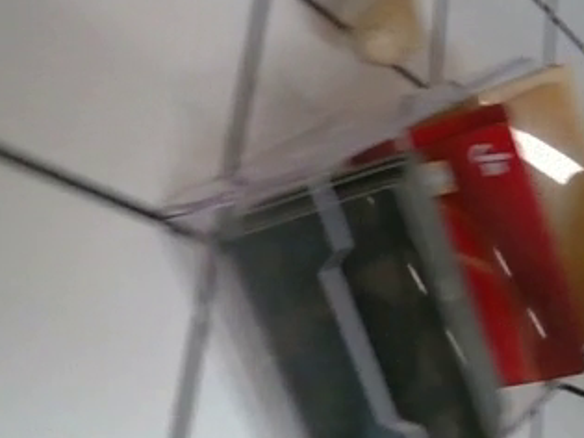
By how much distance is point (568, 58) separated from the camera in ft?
1.389

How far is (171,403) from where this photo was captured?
0.665ft

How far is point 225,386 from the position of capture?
21.7 cm

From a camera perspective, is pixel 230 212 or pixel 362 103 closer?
pixel 230 212

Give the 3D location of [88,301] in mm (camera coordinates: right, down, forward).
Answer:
(-53, 21, 188)

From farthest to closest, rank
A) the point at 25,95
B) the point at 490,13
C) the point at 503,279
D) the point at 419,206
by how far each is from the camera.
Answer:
the point at 490,13
the point at 503,279
the point at 419,206
the point at 25,95

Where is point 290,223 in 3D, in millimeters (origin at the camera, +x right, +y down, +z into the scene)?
(-1, 1, 210)

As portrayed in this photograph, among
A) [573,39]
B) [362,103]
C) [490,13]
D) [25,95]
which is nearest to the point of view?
[25,95]

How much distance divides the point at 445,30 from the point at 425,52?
0.023 m

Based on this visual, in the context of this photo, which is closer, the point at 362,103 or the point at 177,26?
the point at 177,26

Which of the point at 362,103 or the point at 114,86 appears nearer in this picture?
the point at 114,86

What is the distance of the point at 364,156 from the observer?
8.52 inches

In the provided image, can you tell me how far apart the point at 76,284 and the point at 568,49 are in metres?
0.340

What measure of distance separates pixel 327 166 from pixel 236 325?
0.181 ft

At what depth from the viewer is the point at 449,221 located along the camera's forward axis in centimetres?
23.5

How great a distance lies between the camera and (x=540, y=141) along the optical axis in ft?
0.796

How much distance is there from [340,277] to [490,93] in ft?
0.261

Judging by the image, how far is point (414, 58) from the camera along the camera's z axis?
0.312m

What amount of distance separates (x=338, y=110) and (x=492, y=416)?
0.392 feet

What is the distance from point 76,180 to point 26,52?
3.5 centimetres

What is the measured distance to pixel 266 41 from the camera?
9.81 inches

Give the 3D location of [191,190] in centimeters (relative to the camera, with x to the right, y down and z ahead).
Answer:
(-3.0, -0.9, 21.7)

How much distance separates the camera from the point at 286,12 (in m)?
0.258
